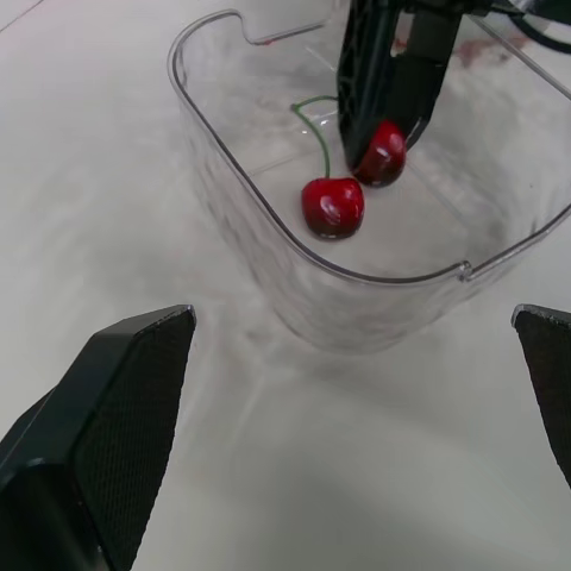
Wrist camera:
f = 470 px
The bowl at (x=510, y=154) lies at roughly 28.3 centimetres from the camera.
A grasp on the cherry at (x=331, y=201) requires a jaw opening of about 2.9 centimetres.
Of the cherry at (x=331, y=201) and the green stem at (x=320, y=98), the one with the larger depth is the green stem.
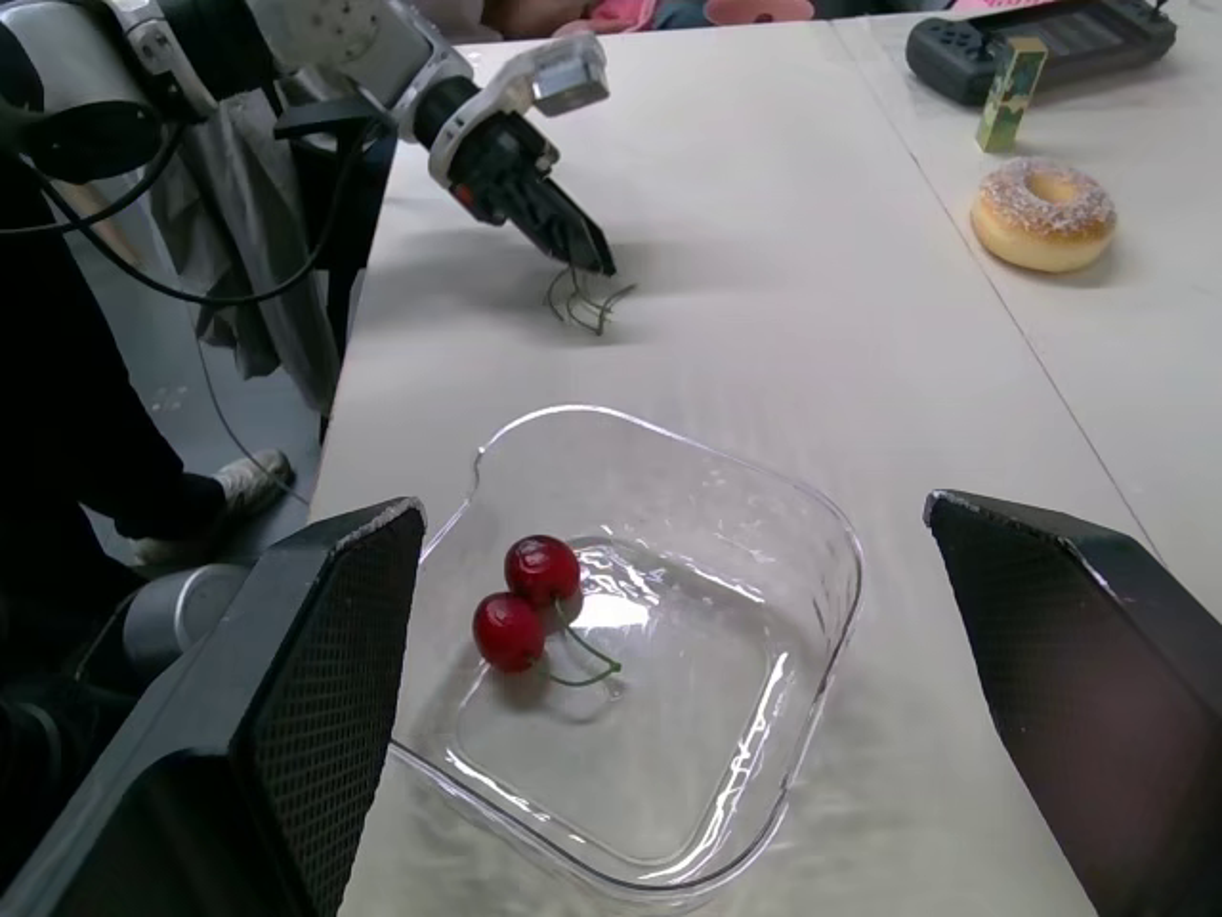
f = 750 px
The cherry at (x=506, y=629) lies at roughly 28.9 centimetres from the camera.
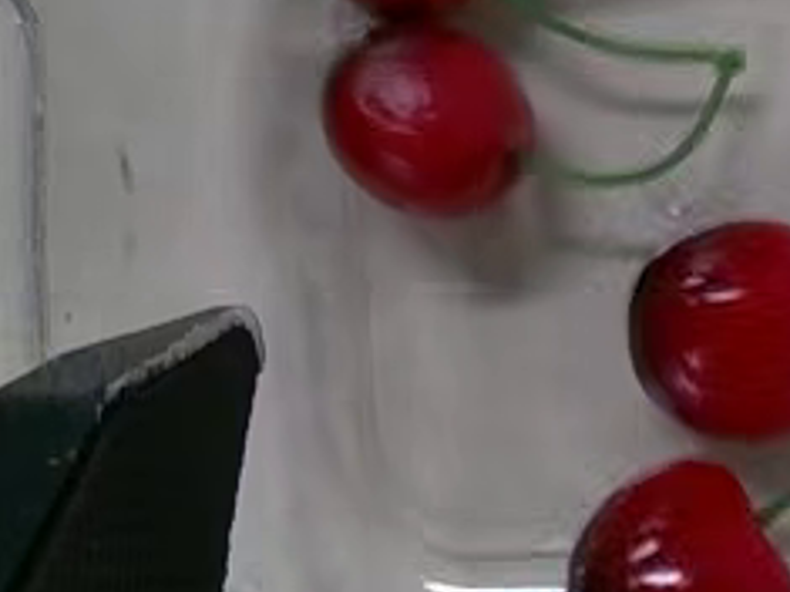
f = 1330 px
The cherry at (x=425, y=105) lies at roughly 18.2 centimetres from the camera.
